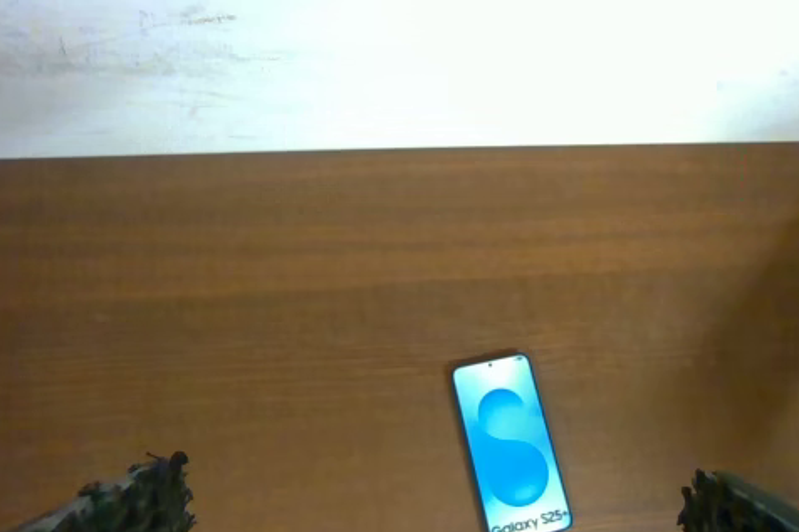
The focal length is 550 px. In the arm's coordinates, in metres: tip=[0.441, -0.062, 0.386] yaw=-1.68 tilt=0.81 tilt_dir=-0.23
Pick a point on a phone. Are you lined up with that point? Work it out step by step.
Phone: pixel (509, 443)
Spot straight below the gripper: (388, 496)
Gap right in the image ≈ 0.106 m
Gap up in the image ≈ 0.047 m
Image right, in the arm's axes = (cos(yaw), sin(yaw)) = (cos(-1.68), sin(-1.68)) = (-0.109, -0.994)
Image up, in the arm's axes = (-sin(yaw), cos(yaw)) = (0.994, -0.109)
Move = gap right × image right + gap up × image up = 0.106 × (-0.109, -0.994) + 0.047 × (0.994, -0.109) = (0.035, -0.110) m
New position = tip + move = (0.441, -0.062) + (0.035, -0.110) = (0.476, -0.172) m
Length of the move = √(0.035² + (-0.110)²) = 0.115 m
Lined up (within 0.02 m)? 0.115 ≥ 0.02, so no
